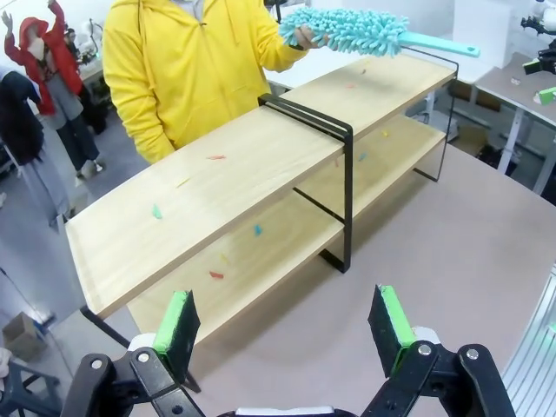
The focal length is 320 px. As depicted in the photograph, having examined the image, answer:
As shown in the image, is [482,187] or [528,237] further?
[482,187]

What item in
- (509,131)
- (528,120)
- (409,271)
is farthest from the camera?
(509,131)

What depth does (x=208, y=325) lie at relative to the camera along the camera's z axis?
1.564 feet

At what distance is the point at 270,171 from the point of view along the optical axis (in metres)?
0.424

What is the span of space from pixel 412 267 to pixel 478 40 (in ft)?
5.733

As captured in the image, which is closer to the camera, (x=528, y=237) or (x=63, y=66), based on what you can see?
(x=528, y=237)

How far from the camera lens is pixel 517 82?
1.368 meters

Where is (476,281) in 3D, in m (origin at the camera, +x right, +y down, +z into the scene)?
(0.450, 0.154, 0.605)

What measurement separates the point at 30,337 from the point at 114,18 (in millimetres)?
1748

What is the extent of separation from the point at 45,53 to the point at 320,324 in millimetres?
2435

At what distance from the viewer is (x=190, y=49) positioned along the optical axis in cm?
63.0

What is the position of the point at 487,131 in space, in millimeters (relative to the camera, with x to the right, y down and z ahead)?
(1597, -620, 1970)

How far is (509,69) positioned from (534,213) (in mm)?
1460

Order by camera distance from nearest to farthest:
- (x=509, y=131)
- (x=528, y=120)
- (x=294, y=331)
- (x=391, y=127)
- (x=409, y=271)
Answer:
(x=294, y=331) → (x=409, y=271) → (x=391, y=127) → (x=528, y=120) → (x=509, y=131)

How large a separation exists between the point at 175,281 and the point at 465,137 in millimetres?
2146

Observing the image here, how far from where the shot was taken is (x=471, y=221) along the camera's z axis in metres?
0.718

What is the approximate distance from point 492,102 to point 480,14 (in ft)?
3.367

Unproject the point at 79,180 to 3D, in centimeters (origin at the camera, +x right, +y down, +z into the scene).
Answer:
(-176.4, -29.3, 241.2)

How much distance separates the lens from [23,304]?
163.3 cm

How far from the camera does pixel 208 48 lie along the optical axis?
657 millimetres

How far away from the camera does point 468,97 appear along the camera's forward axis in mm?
2197

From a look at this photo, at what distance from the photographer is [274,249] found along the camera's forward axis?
56.0cm

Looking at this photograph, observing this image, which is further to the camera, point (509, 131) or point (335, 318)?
point (509, 131)
